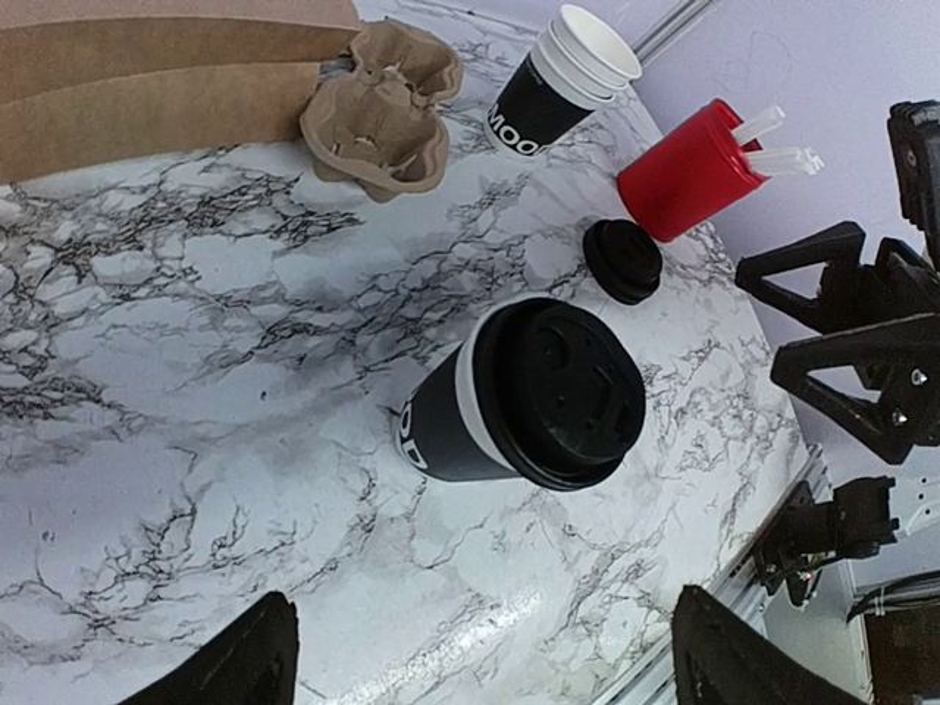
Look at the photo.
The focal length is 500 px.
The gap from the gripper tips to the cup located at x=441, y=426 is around 5.6 in.
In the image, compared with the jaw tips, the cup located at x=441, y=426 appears higher.
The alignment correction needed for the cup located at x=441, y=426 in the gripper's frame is 0.8 in to the left and 1.5 in down.
